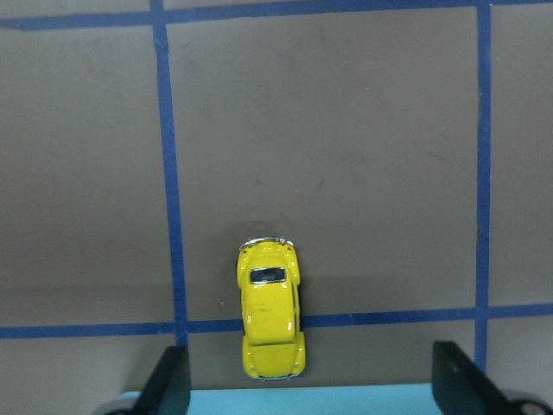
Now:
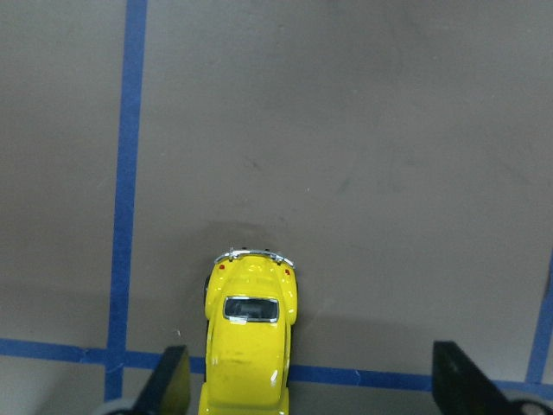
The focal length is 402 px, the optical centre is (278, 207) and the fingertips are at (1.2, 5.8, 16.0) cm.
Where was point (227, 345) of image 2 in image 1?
[254, 300]
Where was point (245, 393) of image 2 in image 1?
[271, 331]
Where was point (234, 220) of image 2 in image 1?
[249, 220]
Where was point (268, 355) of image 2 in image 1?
[282, 303]
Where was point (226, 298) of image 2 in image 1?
[250, 271]
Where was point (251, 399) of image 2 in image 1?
[275, 334]
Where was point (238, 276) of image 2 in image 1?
[256, 256]
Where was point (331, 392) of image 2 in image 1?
[335, 332]
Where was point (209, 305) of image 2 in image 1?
[239, 279]
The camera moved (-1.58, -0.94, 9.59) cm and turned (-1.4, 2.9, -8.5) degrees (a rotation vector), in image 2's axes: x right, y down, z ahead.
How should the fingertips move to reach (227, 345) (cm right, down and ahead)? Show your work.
Match in image 1: (254, 300)
Lens distortion: small
Without the rotation = (254, 300) rotated by (1.4, -2.9, 8.5) degrees = (221, 284)
Parallax in y = 284 - 345 = -61 px
Pixels from centre = 284 - 207 = 77 px
Depth = (focal length × move down - pixels from centre × move ahead) / parallax = (402 × (-0.94) - 77 × 9.59) / (-61) = (-377.88 - 738.43) / (-61) = -1116.31 / (-61) = 18.3 cm
Right of the camera = (x - centre x) × depth / focal length = (227 - 278) × 18.3 / 402 = -2.3 cm
Down from the camera = (y - centre y) × depth / focal length = (345 - 207) × 18.3 / 402 = 6.3 cm
Offset = (right, down, depth) - fingertips = (-2.3, 6.3, 18.3) - (1.2, 5.8, 16.0) = (-3.5, 0.5, 2.3) cm
Between the fingers? no
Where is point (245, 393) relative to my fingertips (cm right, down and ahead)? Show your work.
Match in image 1: (271, 331)
Lens distortion: small
Without the rotation = (271, 331) rotated by (1.4, -2.9, 8.5) degrees = (233, 317)
Parallax in y = 317 - 393 = -76 px
Pixels from centre = 317 - 207 = 110 px
Depth = (focal length × move down - pixels from centre × move ahead) / parallax = (402 × (-0.94) - 110 × 9.59) / (-76) = (-377.88 - 1054.9) / (-76) = -1432.78 / (-76) = 18.9 cm
Right of the camera = (x - centre x) × depth / focal length = (245 - 278) × 18.9 / 402 = -1.6 cm
Down from the camera = (y - centre y) × depth / focal length = (393 - 207) × 18.9 / 402 = 8.7 cm
Offset = (right, down, depth) - fingertips = (-1.6, 8.7, 18.9) - (1.2, 5.8, 16.0) = (-2.8, 2.9, 2.9) cm
Between the fingers? no
